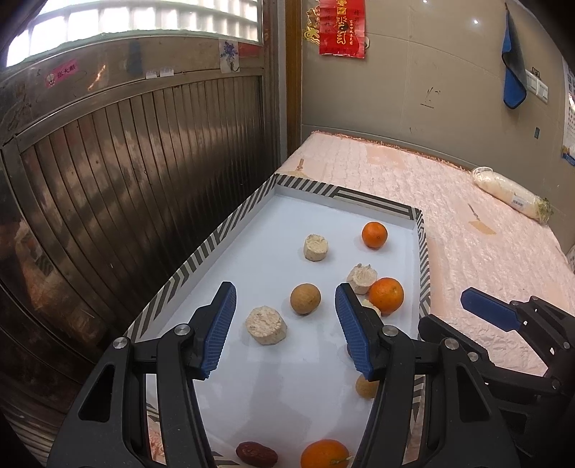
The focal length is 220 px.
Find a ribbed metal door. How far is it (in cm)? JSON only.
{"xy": [144, 173], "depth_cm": 27.9}
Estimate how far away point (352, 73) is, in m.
0.59
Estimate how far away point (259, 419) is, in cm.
12.2
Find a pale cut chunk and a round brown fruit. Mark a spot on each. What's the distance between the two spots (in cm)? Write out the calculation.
Pale cut chunk: at (266, 325), depth ≈ 16.5 cm
Round brown fruit: at (304, 298), depth ≈ 18.2 cm
Difference in the image plane ≈ 3.6 cm
Depth difference = 18.2 - 16.5 = 1.7 cm
Total distance = √(difference in the image plane² + depth difference²) = √(3.6² + 1.7²) = 4.0 cm
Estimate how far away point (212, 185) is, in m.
0.47
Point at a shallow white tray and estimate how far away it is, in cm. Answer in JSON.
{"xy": [419, 230], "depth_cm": 25.1}
